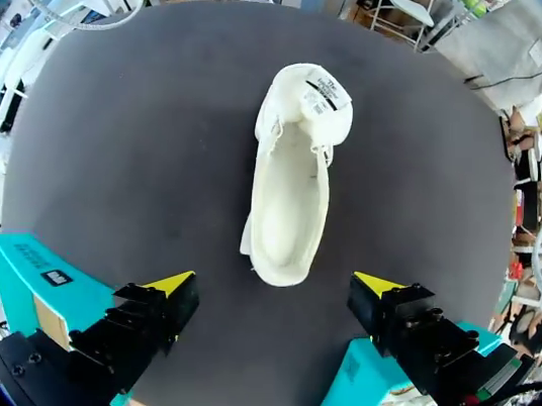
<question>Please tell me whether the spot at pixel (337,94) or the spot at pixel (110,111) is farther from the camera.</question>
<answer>The spot at pixel (110,111)</answer>
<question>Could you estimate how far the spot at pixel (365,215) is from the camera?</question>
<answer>~30.7cm</answer>
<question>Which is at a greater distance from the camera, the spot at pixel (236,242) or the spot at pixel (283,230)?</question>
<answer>The spot at pixel (236,242)</answer>
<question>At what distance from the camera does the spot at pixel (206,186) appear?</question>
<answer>~29.7cm</answer>
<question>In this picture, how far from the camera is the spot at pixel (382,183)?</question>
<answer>~31.1cm</answer>
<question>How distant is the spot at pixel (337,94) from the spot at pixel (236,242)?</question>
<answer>~23.0cm</answer>
